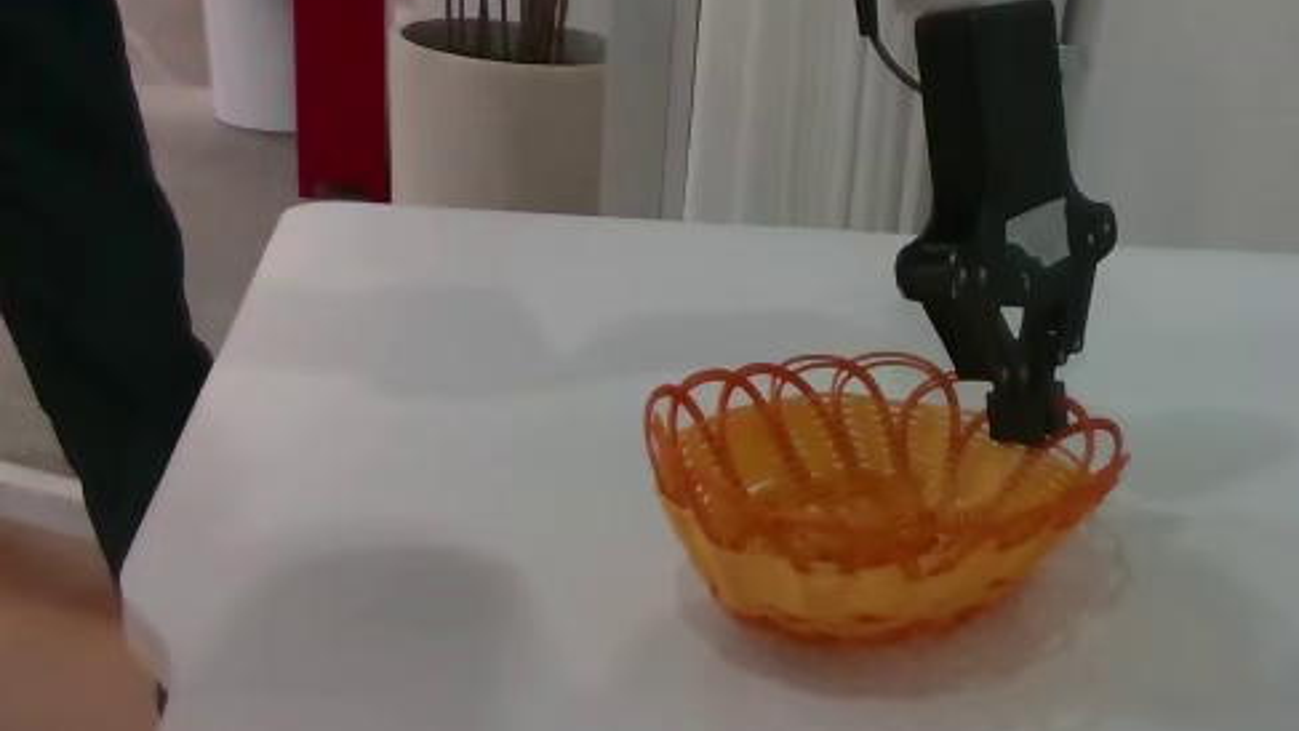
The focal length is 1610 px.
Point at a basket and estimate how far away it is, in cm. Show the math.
Position in the image: (862, 553)
Edge pixels: (662, 498), (1102, 498)
Apparent size = 1102 - 662 = 440 px
Actual size ~ 12.8 cm
Distance from the camera = focal length * actual size / apparent size = 1610 * 12.8 / 440 = 46.8 cm
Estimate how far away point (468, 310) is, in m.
0.690
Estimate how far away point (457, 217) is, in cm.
81.3
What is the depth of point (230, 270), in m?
2.796
